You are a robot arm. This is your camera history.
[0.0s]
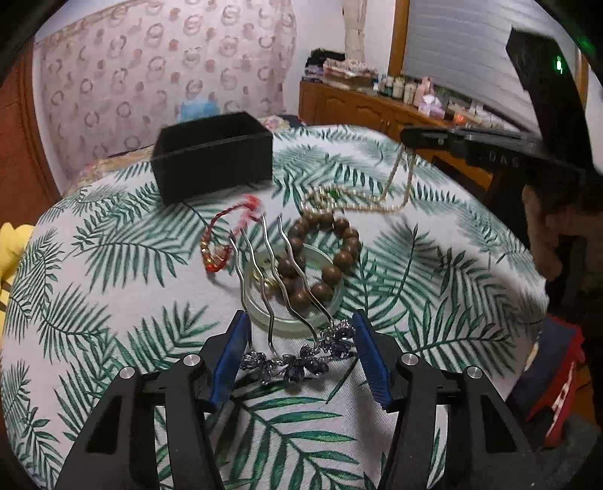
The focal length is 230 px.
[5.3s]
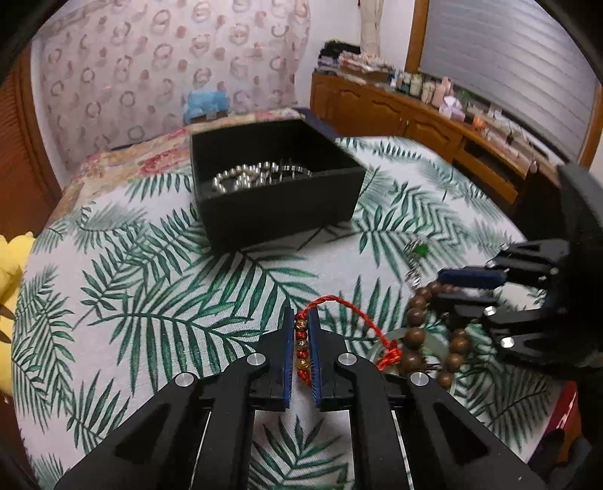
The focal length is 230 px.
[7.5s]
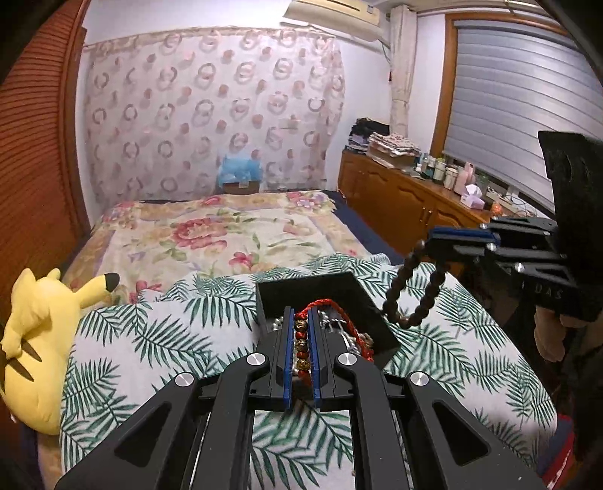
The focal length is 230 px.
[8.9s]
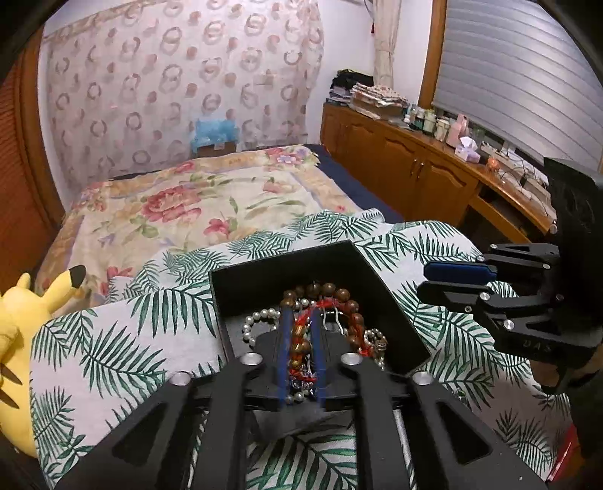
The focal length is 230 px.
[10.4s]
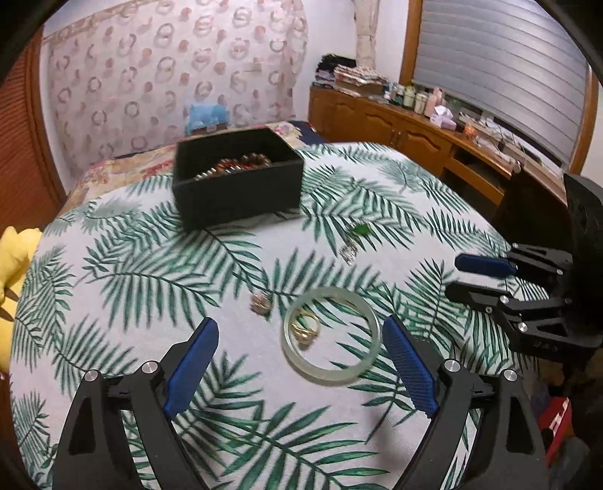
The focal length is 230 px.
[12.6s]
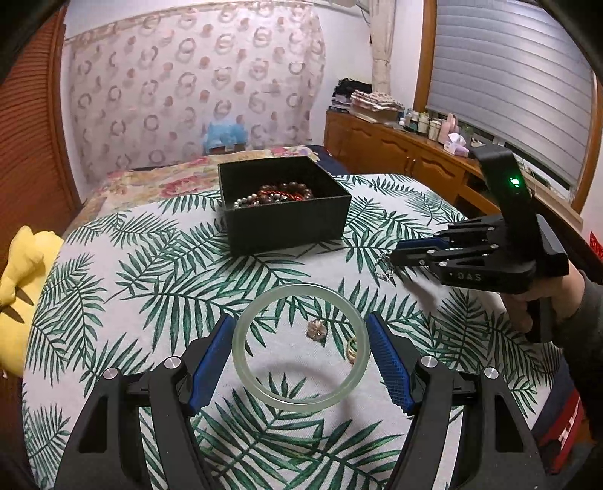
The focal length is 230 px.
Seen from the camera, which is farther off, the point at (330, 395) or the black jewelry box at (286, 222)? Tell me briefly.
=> Probably the black jewelry box at (286, 222).
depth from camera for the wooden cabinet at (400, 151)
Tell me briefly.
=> 53.3in from the camera.
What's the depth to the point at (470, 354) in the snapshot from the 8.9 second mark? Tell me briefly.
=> 7.4in or so.
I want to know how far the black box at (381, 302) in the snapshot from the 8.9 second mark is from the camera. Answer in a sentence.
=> That's 7.1in.
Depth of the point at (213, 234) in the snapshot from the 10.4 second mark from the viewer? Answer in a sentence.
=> The depth is 8.4in.
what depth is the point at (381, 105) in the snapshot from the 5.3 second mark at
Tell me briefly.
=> Maybe 48.7in.
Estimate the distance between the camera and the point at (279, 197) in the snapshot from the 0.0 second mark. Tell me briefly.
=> 9.1in or so.
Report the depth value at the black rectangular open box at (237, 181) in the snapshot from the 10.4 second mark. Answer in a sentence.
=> It's about 7.7in away.
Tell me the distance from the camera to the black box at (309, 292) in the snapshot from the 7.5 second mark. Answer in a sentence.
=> The camera is 11.6in from the black box at (309, 292) in the snapshot from the 7.5 second mark.
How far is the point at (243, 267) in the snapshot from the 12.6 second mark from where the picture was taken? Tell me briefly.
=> Roughly 8.7in from the viewpoint.
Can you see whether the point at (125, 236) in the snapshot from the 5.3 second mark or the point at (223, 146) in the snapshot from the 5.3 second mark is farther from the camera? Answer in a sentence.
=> My answer is the point at (223, 146) in the snapshot from the 5.3 second mark.
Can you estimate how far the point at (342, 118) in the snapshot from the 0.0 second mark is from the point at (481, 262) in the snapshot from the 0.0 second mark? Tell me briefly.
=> Approximately 68.6in.
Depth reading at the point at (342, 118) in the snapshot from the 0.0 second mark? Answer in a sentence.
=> It's roughly 61.1in from the lens.
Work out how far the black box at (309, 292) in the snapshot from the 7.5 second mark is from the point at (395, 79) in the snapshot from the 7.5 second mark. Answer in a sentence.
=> It's about 88.0in.
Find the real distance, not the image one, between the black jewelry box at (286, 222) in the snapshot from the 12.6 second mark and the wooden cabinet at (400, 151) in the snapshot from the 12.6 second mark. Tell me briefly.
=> 58.5in or so.
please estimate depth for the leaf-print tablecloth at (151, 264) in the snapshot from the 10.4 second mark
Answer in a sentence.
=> That's 7.2in.
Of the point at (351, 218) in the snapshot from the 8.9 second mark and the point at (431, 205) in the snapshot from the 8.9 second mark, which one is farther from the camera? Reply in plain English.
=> The point at (431, 205) in the snapshot from the 8.9 second mark, I'd say.
